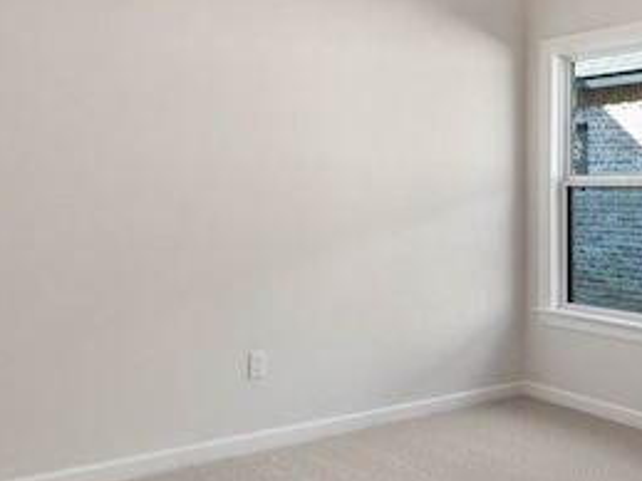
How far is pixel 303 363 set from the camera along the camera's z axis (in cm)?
406

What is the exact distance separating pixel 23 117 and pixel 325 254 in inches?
56.4

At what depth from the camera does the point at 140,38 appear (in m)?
3.63

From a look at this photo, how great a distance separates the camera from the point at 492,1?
14.8 feet

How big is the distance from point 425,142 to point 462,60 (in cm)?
54

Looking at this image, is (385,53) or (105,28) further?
(385,53)

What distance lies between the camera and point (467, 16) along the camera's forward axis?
14.6 ft

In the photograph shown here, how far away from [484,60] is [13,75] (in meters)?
2.38

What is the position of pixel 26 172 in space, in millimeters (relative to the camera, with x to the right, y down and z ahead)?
(-1099, -270, 3444)

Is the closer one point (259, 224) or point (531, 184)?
point (259, 224)

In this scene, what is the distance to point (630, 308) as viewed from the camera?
415cm

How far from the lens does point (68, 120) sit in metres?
3.51

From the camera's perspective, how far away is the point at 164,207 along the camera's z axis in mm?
3708

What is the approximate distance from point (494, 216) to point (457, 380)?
37.1 inches

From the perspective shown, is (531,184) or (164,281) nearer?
(164,281)

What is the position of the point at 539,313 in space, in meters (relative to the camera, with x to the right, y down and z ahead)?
(1.26, 0.43, 4.62)

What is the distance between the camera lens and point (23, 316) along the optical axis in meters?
3.47

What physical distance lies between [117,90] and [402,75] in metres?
1.43

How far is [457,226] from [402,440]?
1.19 meters

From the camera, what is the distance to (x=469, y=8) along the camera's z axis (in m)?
4.46

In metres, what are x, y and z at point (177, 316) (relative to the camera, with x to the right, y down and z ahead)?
(-0.59, 0.32, 3.76)
